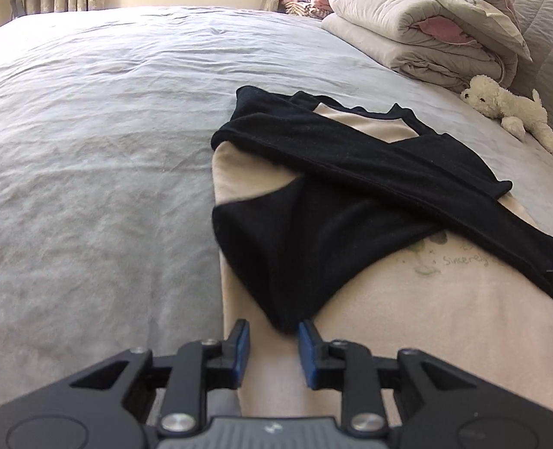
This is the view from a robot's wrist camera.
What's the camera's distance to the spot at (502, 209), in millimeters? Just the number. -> 310
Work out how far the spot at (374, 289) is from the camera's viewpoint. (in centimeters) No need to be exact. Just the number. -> 20
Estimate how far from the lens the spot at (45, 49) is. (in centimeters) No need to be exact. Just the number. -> 56
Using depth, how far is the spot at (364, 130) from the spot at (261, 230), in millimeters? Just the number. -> 236
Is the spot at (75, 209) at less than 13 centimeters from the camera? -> no
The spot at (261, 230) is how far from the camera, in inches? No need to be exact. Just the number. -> 8
